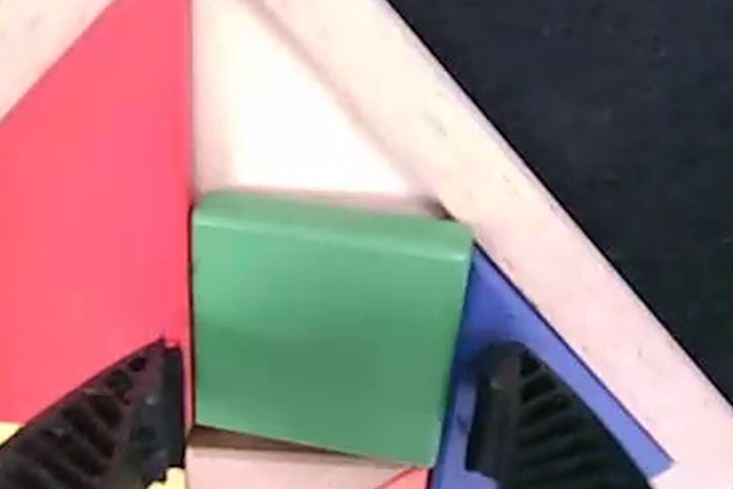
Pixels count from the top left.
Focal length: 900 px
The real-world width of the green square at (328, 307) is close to 3.7 cm.
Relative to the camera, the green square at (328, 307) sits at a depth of 12.4 cm.
